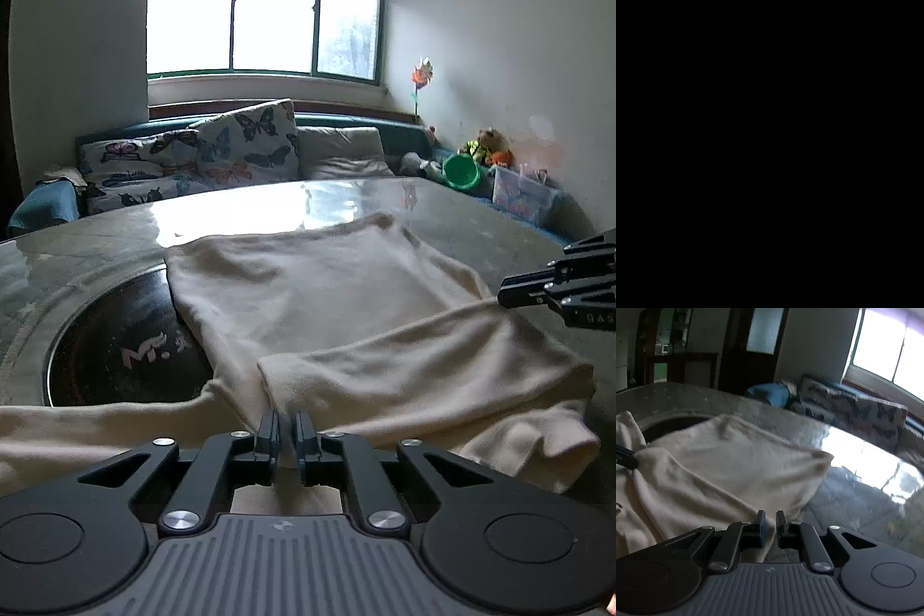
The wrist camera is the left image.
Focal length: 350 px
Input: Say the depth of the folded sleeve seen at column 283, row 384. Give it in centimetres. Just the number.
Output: 18.4
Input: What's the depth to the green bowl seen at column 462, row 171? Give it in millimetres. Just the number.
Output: 1969
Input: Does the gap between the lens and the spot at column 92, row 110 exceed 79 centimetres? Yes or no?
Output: yes
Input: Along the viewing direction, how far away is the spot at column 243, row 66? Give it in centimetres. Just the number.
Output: 221.4
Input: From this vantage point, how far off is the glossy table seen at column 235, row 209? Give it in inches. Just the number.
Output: 18.4
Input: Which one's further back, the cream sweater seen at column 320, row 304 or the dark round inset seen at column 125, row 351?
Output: cream sweater
